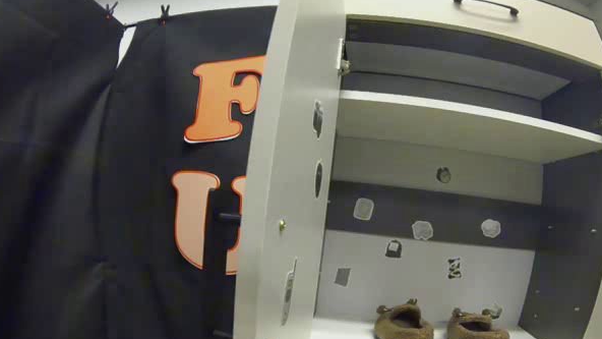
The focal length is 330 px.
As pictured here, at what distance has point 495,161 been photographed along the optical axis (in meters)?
0.645

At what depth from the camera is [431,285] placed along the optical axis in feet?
2.093

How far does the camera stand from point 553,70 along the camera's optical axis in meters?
0.446

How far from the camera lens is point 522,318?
55.6 centimetres

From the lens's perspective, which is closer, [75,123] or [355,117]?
[355,117]

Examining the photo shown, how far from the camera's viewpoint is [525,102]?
2.016 ft

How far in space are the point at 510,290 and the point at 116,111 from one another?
1258 millimetres

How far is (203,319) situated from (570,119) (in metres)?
1.126

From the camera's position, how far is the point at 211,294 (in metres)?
0.837

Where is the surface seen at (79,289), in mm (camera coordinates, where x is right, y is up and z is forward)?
(-652, -361, 724)

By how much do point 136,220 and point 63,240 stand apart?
0.245 metres

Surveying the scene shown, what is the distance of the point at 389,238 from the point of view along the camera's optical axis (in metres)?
0.670

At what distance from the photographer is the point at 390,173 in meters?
0.685

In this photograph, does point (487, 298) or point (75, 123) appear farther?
point (75, 123)

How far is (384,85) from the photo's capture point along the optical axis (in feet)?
2.213

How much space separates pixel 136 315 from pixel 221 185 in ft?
1.788

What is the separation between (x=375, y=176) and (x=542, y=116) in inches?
17.74

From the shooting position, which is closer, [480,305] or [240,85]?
[480,305]

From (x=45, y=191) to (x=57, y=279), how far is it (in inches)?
11.07

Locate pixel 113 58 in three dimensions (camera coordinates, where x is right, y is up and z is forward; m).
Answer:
(-0.656, 0.473, 0.958)

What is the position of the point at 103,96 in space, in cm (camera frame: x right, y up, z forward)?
(-65.0, 30.2, 91.8)
